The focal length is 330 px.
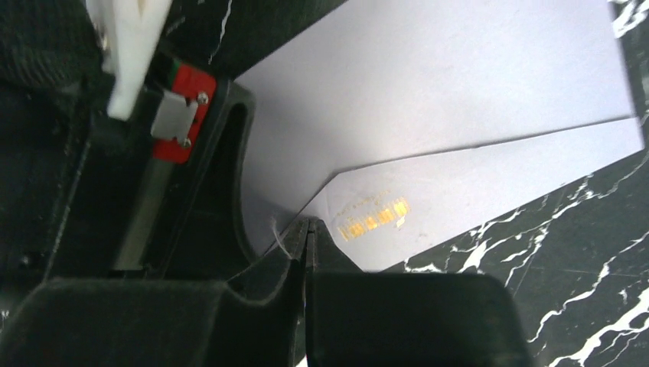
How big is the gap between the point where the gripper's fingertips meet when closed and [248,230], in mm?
28

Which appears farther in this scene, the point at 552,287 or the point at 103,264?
the point at 552,287

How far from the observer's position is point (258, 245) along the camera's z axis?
6.17 inches

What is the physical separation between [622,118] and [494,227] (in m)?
0.07

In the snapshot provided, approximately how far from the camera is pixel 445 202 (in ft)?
0.48

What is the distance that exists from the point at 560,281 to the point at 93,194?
0.20 meters

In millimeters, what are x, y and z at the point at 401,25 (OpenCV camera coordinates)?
(27, -57, 116)

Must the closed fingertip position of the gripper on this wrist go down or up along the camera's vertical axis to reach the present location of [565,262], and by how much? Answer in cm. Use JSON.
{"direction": "down", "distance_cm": 2.0}

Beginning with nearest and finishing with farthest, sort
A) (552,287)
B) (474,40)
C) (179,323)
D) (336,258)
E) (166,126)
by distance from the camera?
1. (179,323)
2. (166,126)
3. (336,258)
4. (474,40)
5. (552,287)

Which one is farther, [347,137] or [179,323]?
[347,137]

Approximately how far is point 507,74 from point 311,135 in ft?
0.25

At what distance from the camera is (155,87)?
0.06 m

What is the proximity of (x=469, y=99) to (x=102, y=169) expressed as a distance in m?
0.12

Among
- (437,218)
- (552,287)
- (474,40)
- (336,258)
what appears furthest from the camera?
(552,287)

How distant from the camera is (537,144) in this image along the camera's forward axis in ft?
0.44

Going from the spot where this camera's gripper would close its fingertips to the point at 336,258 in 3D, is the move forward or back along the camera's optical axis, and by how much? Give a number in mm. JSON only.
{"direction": "back", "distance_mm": 55}

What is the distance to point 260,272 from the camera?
0.08 meters

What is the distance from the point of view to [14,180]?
0.215 feet

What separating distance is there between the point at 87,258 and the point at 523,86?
0.481 ft

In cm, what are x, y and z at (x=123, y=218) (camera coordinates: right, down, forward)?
(-4.2, 0.7, 6.9)

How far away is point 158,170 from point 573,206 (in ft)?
0.55

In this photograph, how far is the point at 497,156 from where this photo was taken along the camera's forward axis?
13.7 centimetres

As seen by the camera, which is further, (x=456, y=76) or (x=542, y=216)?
(x=542, y=216)

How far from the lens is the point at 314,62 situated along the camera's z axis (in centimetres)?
12.1

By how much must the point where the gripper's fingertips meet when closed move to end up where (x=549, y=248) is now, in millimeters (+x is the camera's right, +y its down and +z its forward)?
(117, 12, 10)

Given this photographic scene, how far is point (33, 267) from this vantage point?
6.8 cm

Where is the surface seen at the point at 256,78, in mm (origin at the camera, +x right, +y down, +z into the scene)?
(-26, -41, 124)
